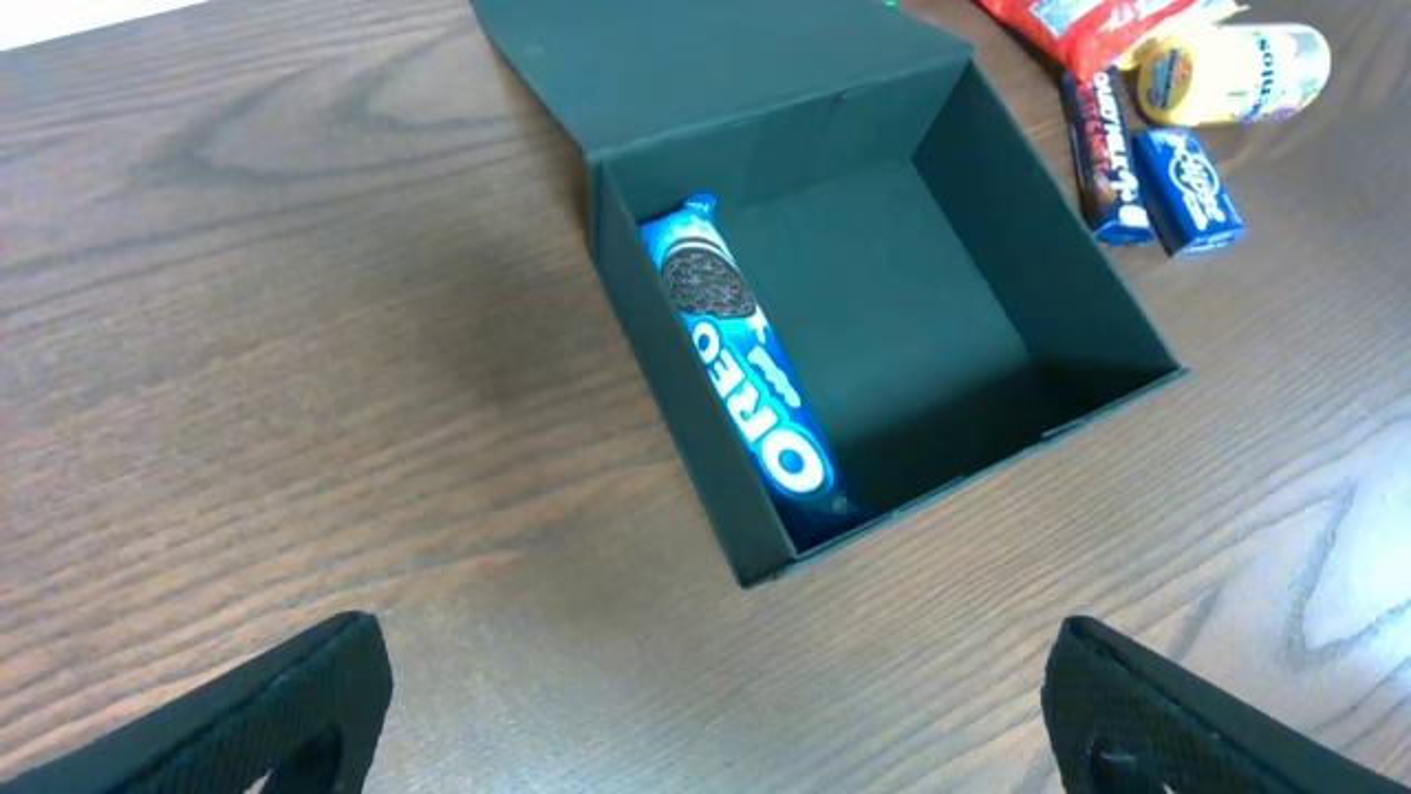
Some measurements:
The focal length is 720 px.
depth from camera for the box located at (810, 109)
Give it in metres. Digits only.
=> 0.337
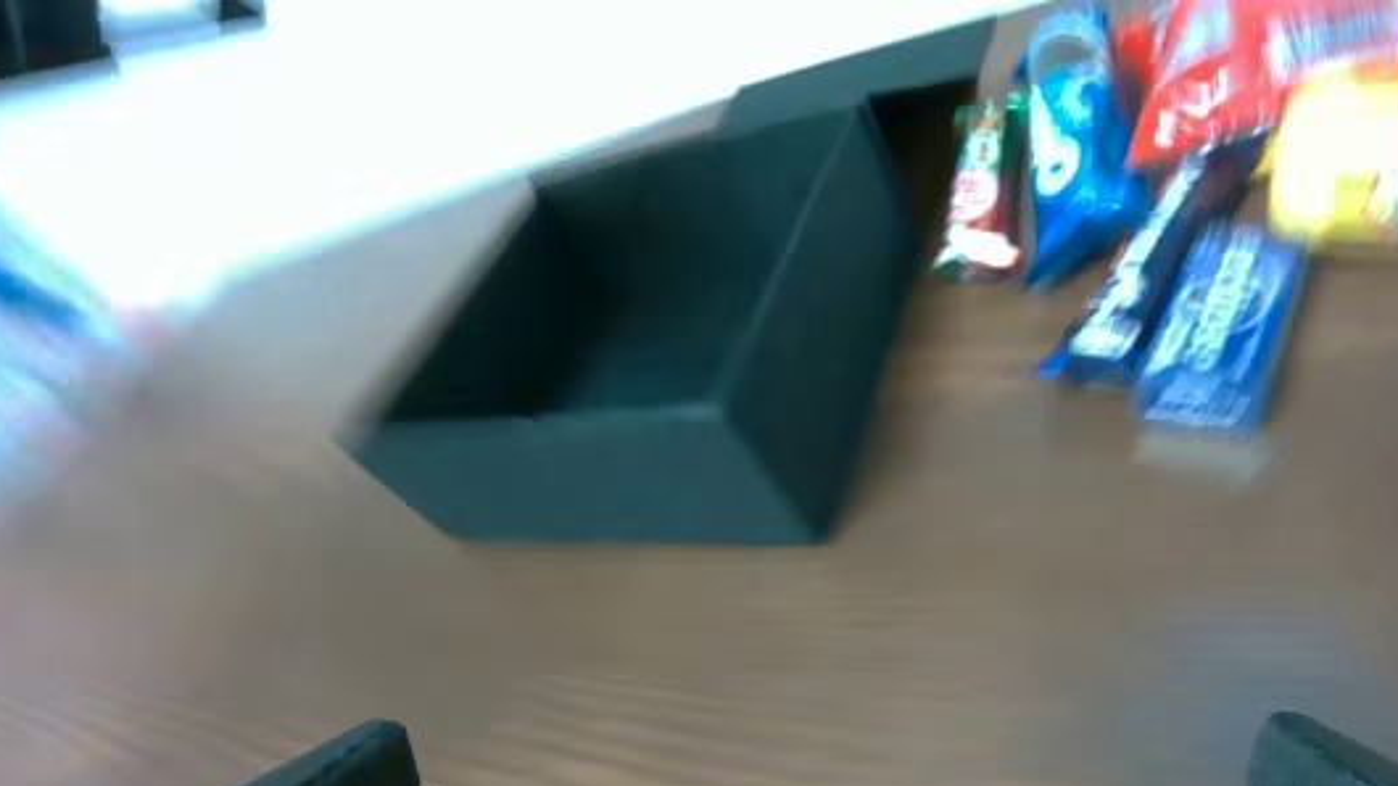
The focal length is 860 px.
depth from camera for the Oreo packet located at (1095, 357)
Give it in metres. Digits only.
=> 0.300
